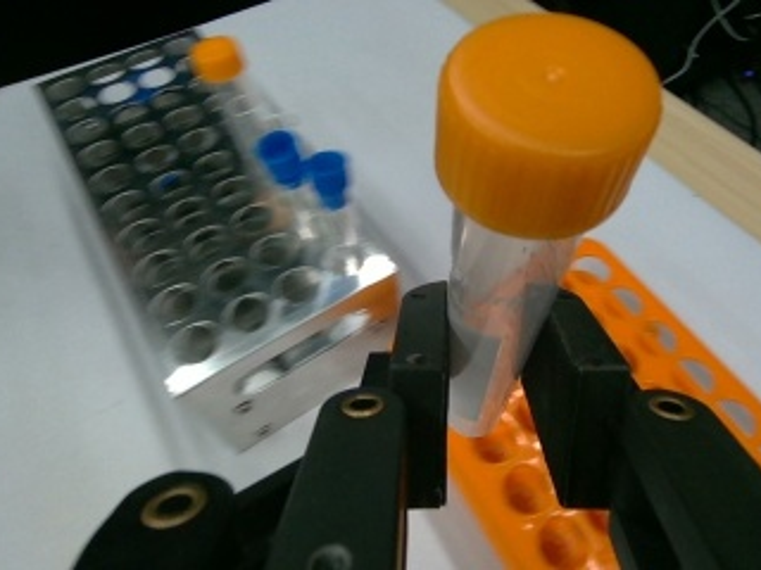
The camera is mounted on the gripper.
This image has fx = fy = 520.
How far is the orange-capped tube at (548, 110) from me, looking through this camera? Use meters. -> Roughly 0.041 meters.
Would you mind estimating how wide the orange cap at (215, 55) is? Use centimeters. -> Roughly 2.1 centimeters.
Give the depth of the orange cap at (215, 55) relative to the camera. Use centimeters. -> Roughly 22.6 centimeters.
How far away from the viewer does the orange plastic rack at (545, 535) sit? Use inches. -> Roughly 7.5 inches.
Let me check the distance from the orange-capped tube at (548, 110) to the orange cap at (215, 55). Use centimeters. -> Roughly 23.0 centimeters.
